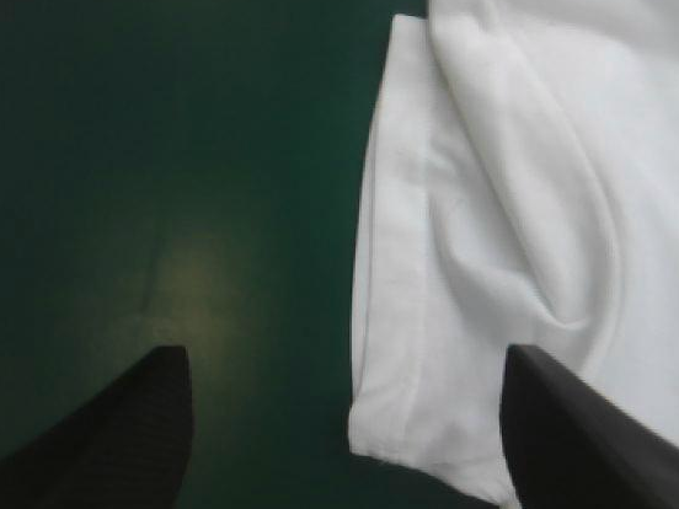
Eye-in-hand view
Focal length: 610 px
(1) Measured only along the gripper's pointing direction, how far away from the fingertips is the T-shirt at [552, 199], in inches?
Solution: approximately 5.4 inches
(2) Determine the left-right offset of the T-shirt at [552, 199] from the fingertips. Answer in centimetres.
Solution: 8.5 centimetres to the right
